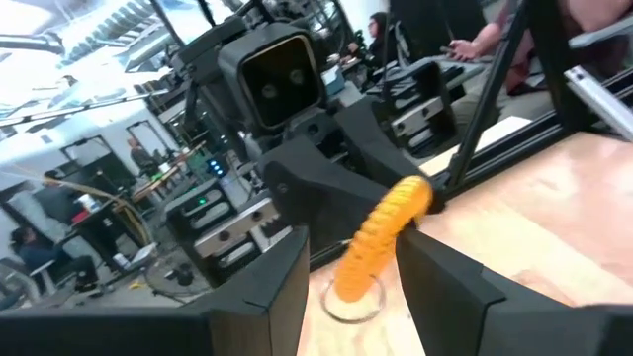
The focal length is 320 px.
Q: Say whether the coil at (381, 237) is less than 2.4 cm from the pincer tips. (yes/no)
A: yes
